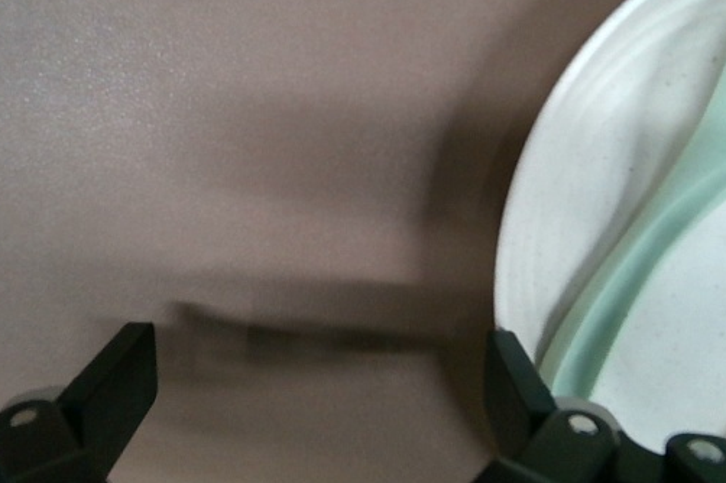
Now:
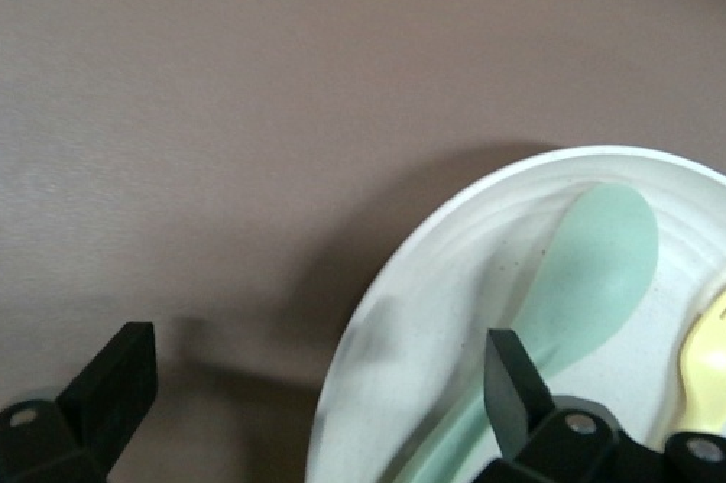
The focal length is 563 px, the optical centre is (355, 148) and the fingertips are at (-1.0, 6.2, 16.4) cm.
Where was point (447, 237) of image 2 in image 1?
[608, 56]
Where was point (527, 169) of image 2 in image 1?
out of view
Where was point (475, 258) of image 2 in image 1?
[637, 75]
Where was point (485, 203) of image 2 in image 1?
[647, 13]
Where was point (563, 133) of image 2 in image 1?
out of view
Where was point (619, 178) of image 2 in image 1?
out of view
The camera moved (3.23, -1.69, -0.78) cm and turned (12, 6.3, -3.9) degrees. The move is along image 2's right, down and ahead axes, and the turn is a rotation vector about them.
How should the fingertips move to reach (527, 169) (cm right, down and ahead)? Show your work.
Match in image 1: out of view, so can't triangulate
Estimated depth ~ 18.0 cm
Right of the camera = (x - centre x) * depth / focal length = (527 - 355) * 18.0 / 563 = 5.5 cm
Down from the camera = (y - centre y) * depth / focal length = (169 - 148) * 18.0 / 563 = 0.7 cm
Offset = (right, down, depth) - fingertips = (5.5, 0.7, 18.0) - (-1.0, 6.2, 16.4) = (6.5, -5.5, 1.6) cm
Between the fingers? no
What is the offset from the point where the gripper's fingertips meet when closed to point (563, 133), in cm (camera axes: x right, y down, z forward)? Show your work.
Match in image 1: out of view, so can't triangulate
Estimated depth ~ 20.7 cm
Right of the camera = (x - centre x) * depth / focal length = (563 - 355) * 20.7 / 563 = 7.6 cm
Down from the camera = (y - centre y) * depth / focal length = (133 - 148) * 20.7 / 563 = -0.6 cm
Offset = (right, down, depth) - fingertips = (7.6, -0.6, 20.7) - (-1.0, 6.2, 16.4) = (8.6, -6.8, 4.3) cm
Between the fingers? no
